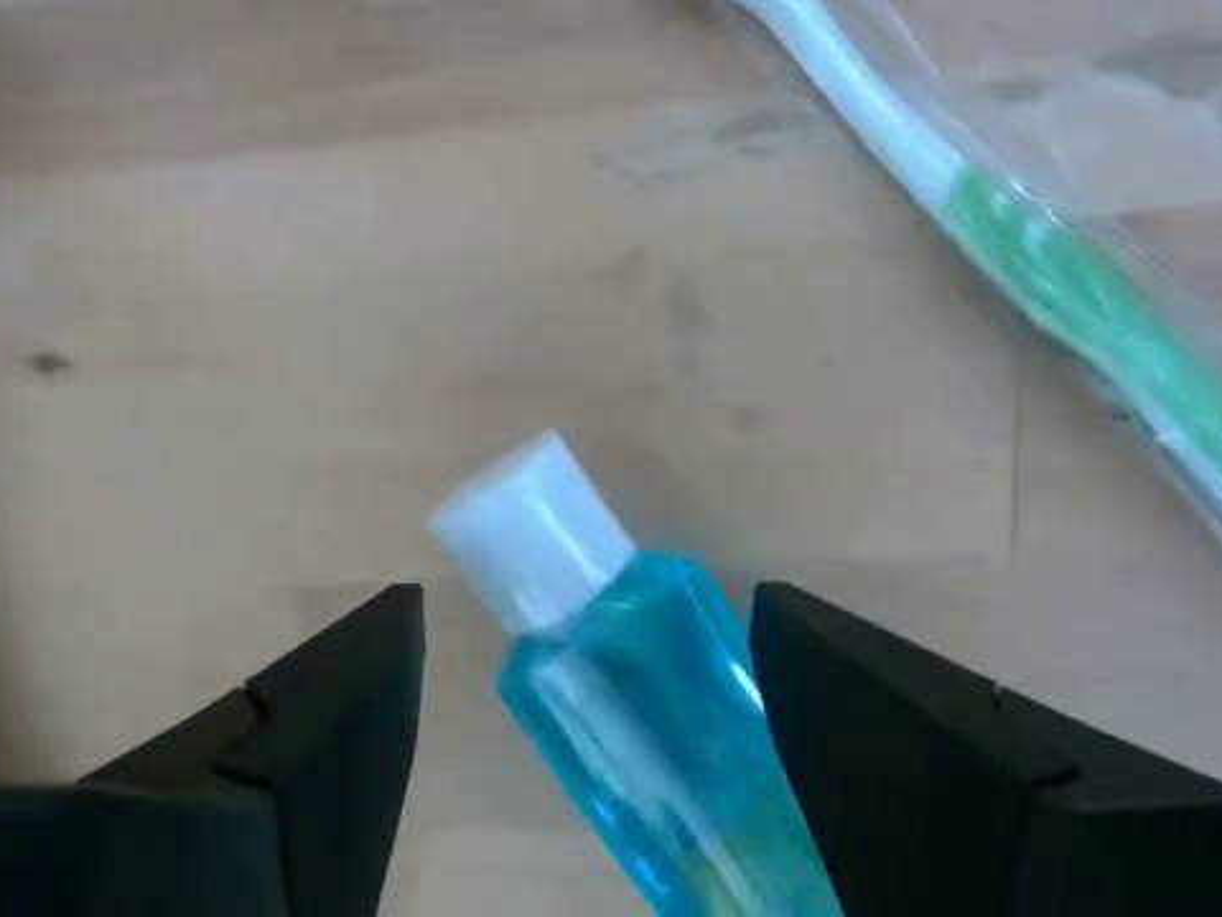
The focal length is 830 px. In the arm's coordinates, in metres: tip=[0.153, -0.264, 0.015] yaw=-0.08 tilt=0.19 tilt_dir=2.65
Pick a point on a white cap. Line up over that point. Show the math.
White cap: pixel (528, 531)
Spot straight below the gripper: (594, 563)
Error right in the image: about -0.009 m
Error up in the image: about 0.004 m
Image right, in the arm's axes = (cos(yaw), sin(yaw)) = (cos(-0.08), sin(-0.08)) = (0.997, -0.080)
Image up, in the arm's axes = (-sin(yaw), cos(yaw)) = (0.080, 0.997)
Move = error right * image right + error up * image up = -0.009 * (0.997, -0.080) + 0.004 * (0.080, 0.997) = (-0.009, 0.005) m
Target = tip + move = (0.153, -0.264) + (-0.009, 0.005) = (0.144, -0.259) m
Length of the move = sqrt((-0.009)^2 + 0.005^2) = 0.010 m
Lined up to begin with (within 0.02 m)? 0.010 < 0.02, so yes
